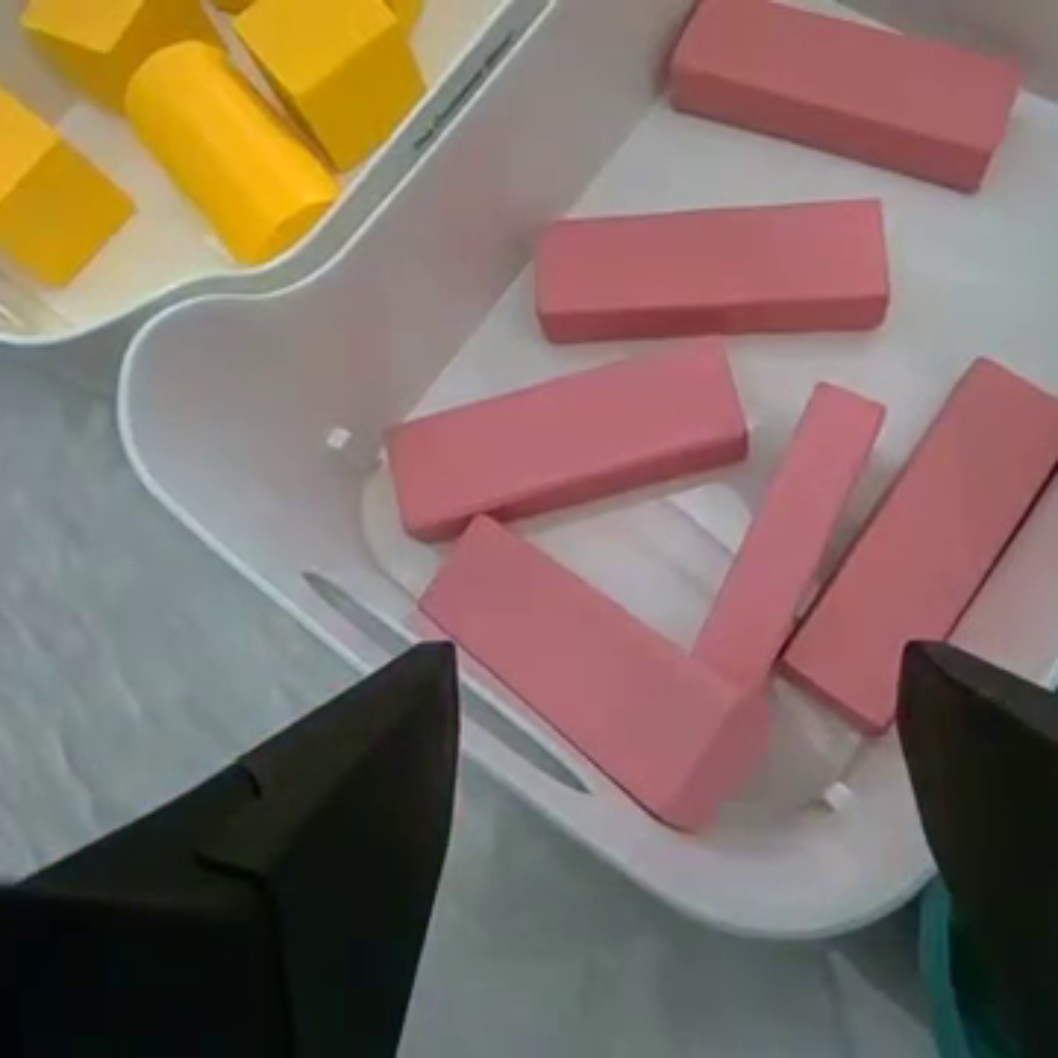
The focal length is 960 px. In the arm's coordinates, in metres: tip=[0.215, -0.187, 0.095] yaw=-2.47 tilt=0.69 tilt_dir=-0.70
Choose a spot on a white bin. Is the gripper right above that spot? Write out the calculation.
White bin: at (518, 280)
Spot straight below the gripper: (697, 755)
Gap right in the picture ≈ -0.039 m
Gap up in the picture ≈ 0.113 m
Picture right, in the arm's axes = (cos(yaw), sin(yaw)) = (cos(-2.47), sin(-2.47)) = (-0.783, -0.622)
Picture up, in the arm's axes = (-sin(yaw), cos(yaw)) = (0.622, -0.783)
Move = gap right · picture right + gap up · picture up = -0.039 · (-0.783, -0.622) + 0.113 · (0.622, -0.783) = (0.101, -0.064) m
Goal = tip + move = (0.215, -0.187) + (0.101, -0.064) = (0.316, -0.251) m
Length of the move = √(0.101² + (-0.064)²) = 0.120 m
Lined up (within 0.02 m)? 0.120 ≥ 0.02, so no
